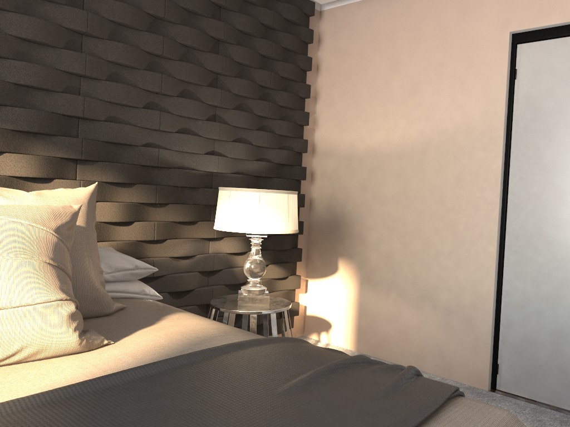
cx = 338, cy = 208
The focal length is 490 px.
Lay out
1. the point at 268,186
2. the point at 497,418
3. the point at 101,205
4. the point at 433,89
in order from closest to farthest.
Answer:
the point at 497,418, the point at 101,205, the point at 433,89, the point at 268,186

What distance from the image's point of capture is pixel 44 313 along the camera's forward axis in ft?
4.04

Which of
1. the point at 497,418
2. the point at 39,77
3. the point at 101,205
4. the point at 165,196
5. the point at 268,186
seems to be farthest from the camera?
the point at 268,186

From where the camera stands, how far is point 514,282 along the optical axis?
9.30ft

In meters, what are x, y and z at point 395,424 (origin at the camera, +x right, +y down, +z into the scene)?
(0.12, 0.45, 1.02)

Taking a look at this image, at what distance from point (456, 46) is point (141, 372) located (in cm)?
262

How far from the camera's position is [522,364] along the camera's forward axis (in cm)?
280

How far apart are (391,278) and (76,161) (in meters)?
2.00

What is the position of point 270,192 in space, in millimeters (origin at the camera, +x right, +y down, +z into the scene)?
(-353, -85, 2521)

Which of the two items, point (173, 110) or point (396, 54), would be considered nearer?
point (173, 110)

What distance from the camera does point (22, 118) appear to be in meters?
2.11

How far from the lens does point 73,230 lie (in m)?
1.55

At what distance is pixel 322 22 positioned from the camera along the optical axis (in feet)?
12.2

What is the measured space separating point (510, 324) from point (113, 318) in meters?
2.14

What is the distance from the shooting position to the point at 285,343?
1510 millimetres

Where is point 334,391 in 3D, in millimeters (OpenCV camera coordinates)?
(-11, 429, 1145)

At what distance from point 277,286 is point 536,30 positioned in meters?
2.31

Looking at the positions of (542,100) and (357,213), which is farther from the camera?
(357,213)

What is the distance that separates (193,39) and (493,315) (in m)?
2.34

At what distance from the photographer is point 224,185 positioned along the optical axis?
3028 mm

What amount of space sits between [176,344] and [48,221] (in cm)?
52

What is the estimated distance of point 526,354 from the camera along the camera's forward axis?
2787mm

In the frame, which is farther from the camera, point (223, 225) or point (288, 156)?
point (288, 156)
